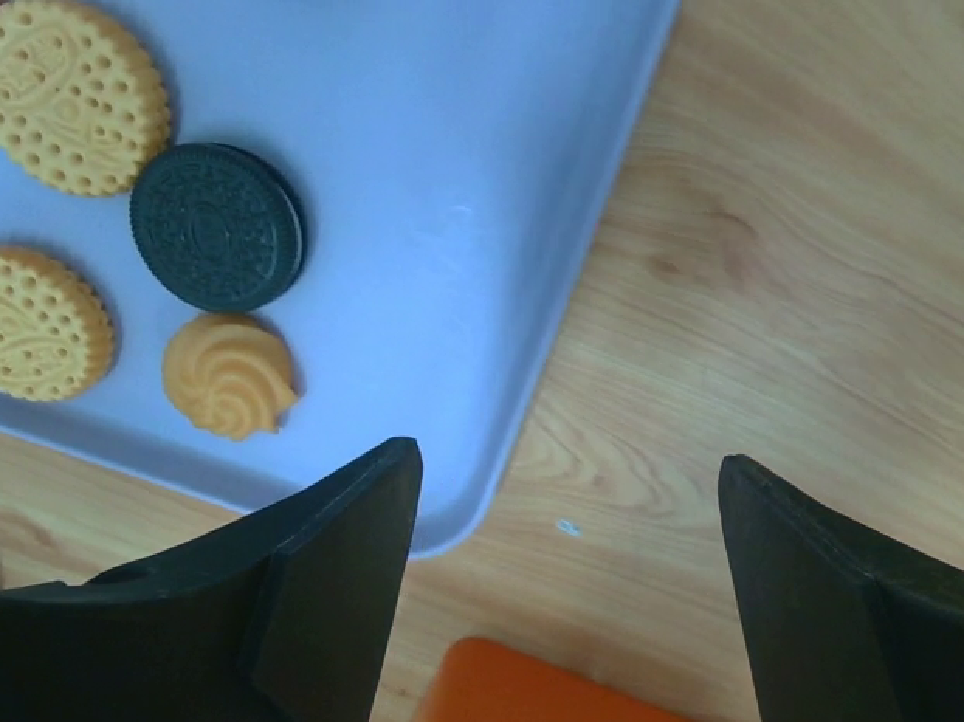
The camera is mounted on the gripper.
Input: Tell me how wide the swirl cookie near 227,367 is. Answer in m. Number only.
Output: 0.039
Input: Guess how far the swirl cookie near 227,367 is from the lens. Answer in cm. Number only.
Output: 19.9
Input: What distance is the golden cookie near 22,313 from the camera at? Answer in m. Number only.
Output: 0.196
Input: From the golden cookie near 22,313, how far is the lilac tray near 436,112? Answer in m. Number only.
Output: 0.139
